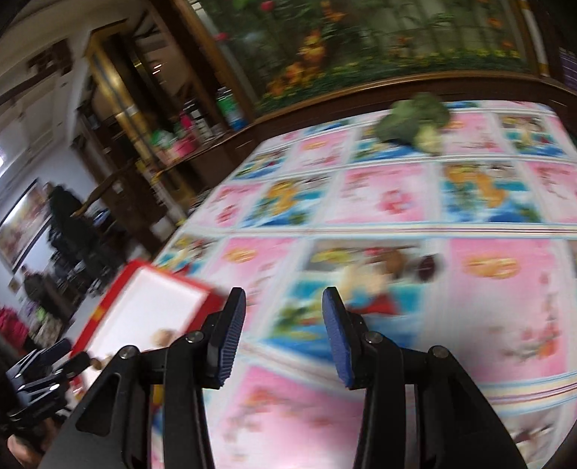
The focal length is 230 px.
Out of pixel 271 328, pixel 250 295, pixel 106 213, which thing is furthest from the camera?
pixel 106 213

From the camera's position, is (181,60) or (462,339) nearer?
(462,339)

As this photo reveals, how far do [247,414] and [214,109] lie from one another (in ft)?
5.390

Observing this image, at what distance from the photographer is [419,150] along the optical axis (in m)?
0.296

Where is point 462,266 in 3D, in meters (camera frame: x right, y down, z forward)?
(0.144, 0.026, 0.149)

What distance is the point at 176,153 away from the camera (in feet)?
5.524

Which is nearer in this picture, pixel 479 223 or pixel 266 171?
pixel 479 223

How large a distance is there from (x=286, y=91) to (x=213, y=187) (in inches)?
36.42

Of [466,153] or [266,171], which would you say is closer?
[466,153]

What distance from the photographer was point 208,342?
7.5cm

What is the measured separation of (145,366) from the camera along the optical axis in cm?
6.1

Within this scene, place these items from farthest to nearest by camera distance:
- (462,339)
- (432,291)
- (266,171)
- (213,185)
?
1. (213,185)
2. (266,171)
3. (432,291)
4. (462,339)

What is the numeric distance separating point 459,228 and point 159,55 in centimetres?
285.0

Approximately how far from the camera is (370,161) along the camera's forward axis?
0.332 metres

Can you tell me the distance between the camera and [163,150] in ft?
5.572

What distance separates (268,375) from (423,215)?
0.209 metres

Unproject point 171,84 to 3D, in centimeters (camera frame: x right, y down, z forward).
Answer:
(-114.3, -148.7, 169.5)

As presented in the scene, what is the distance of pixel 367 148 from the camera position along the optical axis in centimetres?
36.8

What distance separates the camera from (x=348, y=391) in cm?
12.7

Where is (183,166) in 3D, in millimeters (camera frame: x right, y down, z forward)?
(-969, -636, 1913)

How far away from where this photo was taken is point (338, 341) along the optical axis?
8.2 cm

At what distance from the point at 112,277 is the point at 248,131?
269.8cm

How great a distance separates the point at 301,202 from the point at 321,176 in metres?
0.067
